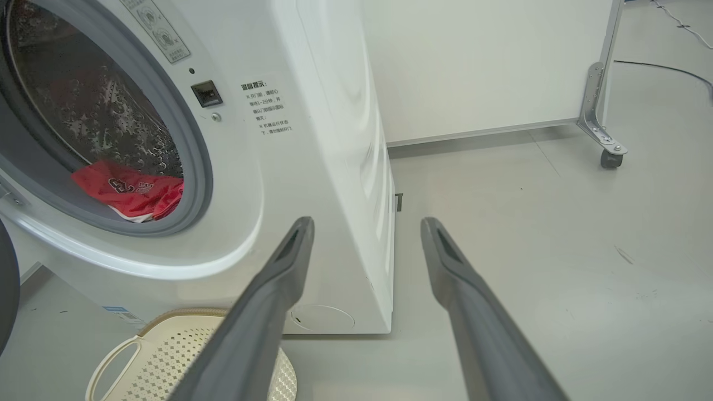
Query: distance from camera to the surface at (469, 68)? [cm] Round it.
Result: 69 cm
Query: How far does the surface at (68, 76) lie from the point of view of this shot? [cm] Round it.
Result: 37 cm
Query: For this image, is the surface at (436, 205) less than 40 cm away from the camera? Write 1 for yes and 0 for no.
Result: 0
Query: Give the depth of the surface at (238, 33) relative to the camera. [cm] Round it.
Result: 18 cm
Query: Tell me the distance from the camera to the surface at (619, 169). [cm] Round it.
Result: 64 cm
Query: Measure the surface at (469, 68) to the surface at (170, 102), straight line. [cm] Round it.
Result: 69 cm
